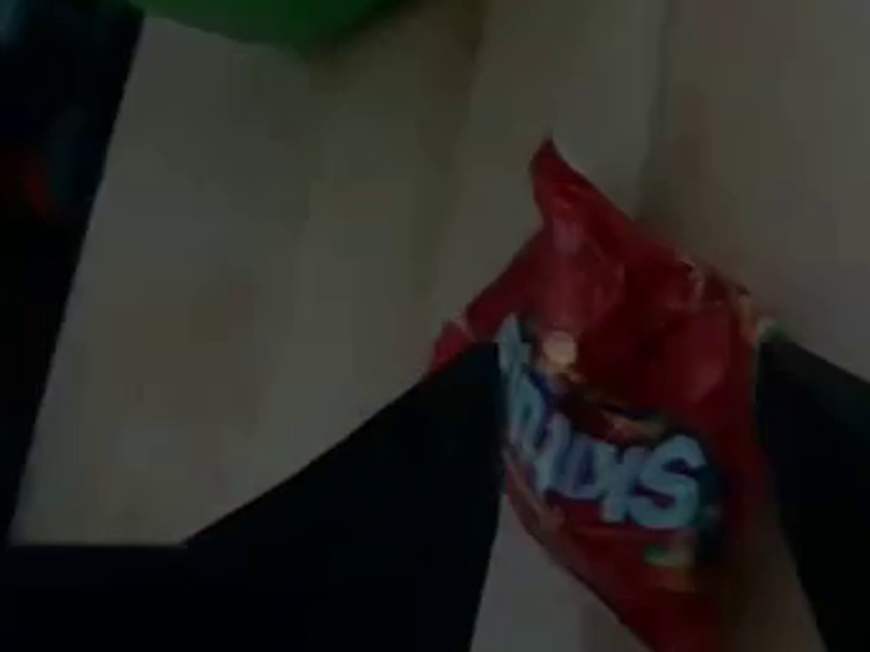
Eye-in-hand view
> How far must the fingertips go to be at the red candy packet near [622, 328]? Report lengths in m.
~0.020m
